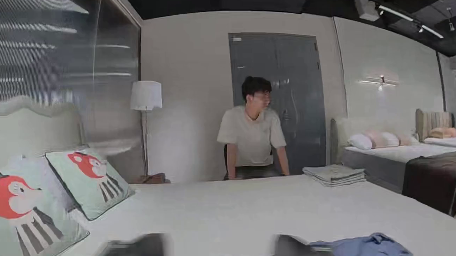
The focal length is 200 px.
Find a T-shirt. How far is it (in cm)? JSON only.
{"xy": [254, 138], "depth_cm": 146.7}
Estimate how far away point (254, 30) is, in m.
2.664
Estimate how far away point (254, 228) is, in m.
0.652
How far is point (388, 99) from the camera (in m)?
2.756
